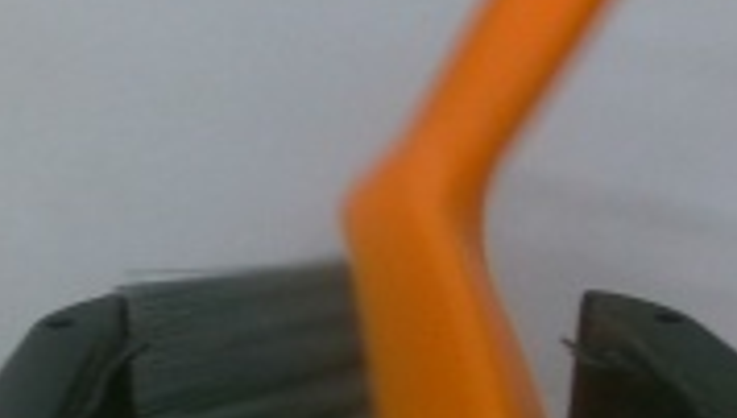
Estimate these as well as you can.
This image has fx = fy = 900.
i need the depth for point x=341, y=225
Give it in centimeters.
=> 20.8 cm.
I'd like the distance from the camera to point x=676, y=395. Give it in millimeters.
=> 80 mm.
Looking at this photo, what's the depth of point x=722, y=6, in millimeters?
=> 314 mm.
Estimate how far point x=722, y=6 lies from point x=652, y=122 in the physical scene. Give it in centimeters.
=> 8.0 cm.
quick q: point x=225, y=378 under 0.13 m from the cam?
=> No.
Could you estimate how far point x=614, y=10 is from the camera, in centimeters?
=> 30.4 cm.
